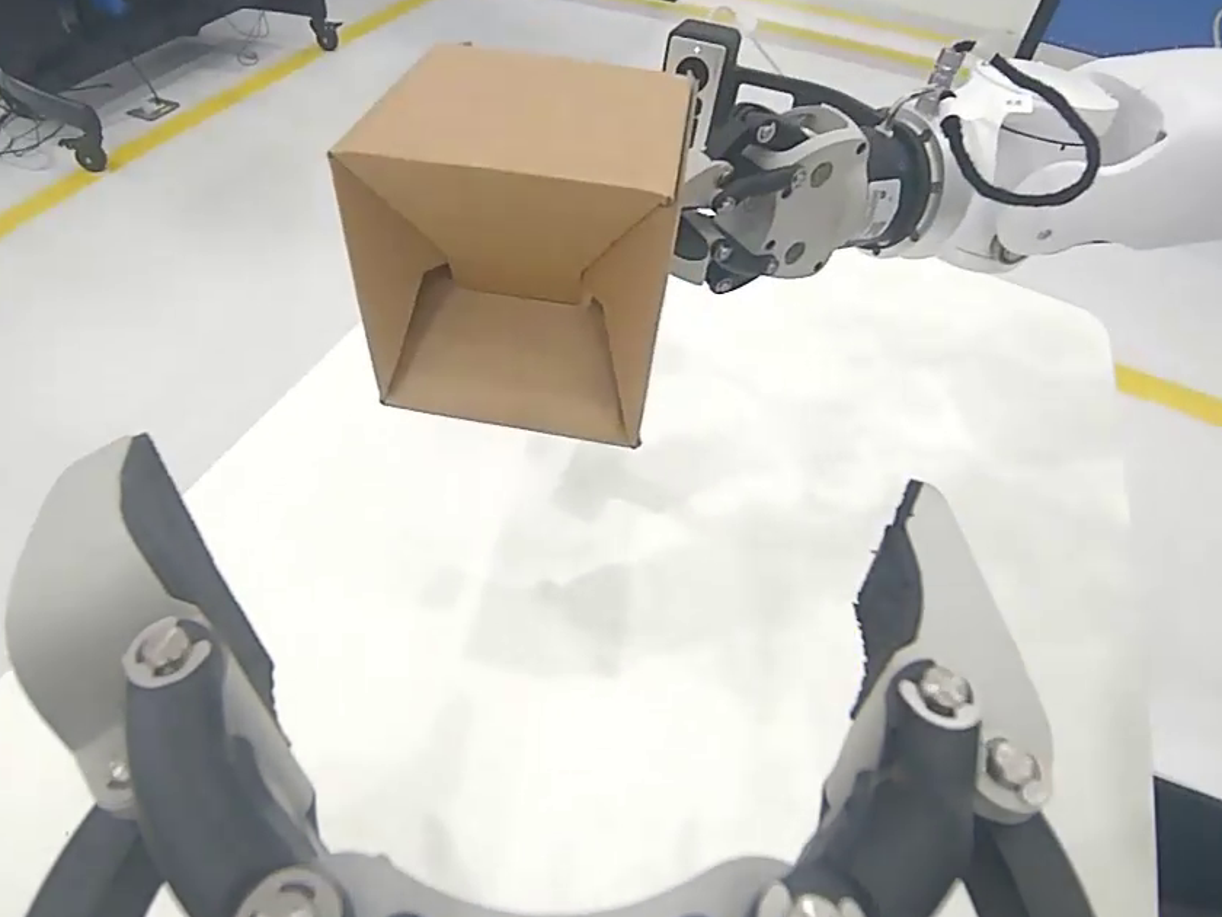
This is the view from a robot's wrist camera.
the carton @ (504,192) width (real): 8.0cm
